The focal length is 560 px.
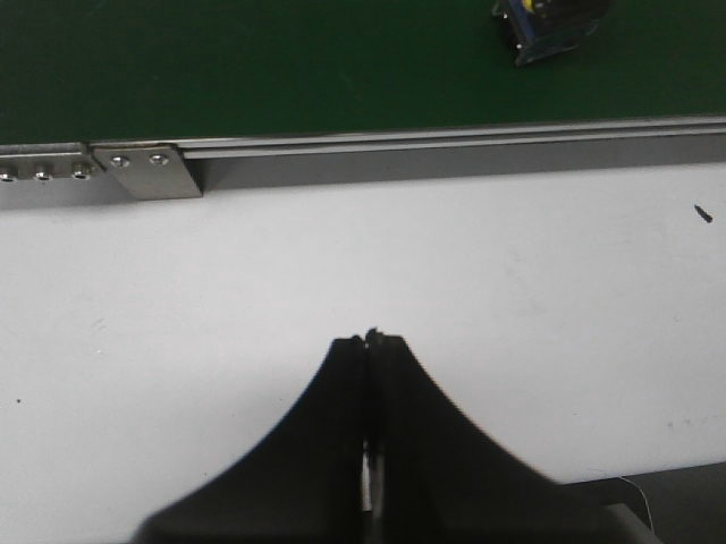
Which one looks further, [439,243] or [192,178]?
[439,243]

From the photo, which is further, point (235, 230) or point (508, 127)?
point (235, 230)

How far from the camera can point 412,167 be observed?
1.053ft

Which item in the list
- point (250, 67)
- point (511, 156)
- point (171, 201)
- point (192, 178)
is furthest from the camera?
point (511, 156)

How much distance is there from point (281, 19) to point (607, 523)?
0.800 ft

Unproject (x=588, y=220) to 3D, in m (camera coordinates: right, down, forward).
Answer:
(0.130, -0.017, 0.326)

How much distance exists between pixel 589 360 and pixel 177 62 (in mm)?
256

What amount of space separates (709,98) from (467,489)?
274 mm

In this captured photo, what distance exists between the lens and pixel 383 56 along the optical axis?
0.253 meters

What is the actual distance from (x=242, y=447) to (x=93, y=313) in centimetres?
10.1

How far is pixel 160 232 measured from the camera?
11.68 inches

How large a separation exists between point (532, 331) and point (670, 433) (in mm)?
91

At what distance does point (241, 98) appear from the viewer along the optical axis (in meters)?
0.242

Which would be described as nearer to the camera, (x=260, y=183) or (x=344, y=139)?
(x=344, y=139)

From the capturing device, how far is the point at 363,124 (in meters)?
0.245

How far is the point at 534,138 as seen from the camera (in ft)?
0.886

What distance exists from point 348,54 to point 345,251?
0.104 metres

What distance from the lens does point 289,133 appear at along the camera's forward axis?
9.47 inches

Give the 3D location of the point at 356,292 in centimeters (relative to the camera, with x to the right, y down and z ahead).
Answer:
(-0.4, 2.4, 30.2)

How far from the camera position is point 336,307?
299mm

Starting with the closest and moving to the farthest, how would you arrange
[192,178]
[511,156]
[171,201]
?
[192,178]
[171,201]
[511,156]

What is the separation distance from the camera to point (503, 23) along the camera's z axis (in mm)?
260

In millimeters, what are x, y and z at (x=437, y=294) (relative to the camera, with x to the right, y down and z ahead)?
(40, 25, 306)
